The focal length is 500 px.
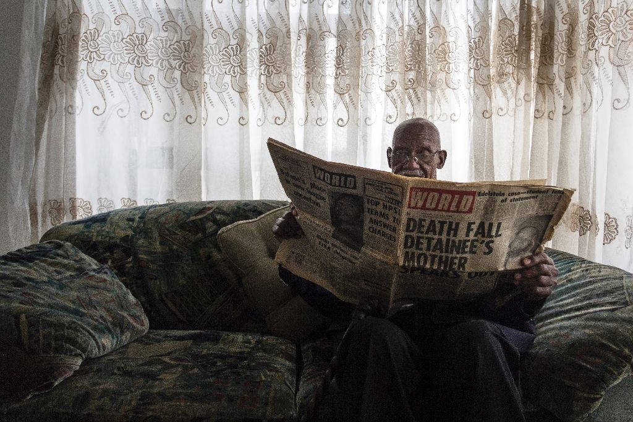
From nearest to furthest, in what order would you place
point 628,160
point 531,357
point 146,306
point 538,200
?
point 538,200
point 531,357
point 146,306
point 628,160

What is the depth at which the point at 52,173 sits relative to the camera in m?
1.94

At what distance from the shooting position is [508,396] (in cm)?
90

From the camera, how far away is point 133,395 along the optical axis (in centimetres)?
105

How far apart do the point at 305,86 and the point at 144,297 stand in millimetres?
981

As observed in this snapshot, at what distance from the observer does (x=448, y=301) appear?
1.08m

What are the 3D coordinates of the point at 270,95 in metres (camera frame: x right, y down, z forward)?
(-0.18, -0.44, 1.93)

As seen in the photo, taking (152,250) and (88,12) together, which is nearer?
(152,250)

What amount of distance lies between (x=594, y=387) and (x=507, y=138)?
1.21 metres

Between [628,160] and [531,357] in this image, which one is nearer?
[531,357]

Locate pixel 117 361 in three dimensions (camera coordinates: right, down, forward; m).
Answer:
(-0.47, 0.36, 1.19)

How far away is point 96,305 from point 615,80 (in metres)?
1.90

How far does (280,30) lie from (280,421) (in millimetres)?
1417

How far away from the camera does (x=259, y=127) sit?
1.96m

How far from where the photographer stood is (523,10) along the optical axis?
6.34 feet

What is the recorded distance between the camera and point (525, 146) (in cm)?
200

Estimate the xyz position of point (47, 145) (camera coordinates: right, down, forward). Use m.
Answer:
(-1.04, -0.25, 1.93)

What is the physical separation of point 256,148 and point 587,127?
4.16ft

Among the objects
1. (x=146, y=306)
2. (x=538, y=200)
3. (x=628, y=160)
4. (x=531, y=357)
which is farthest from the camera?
(x=628, y=160)

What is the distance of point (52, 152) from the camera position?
1.93m

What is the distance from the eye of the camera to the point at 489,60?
6.39ft

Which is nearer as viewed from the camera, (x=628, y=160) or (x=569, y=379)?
(x=569, y=379)

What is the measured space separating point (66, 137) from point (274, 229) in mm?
1198
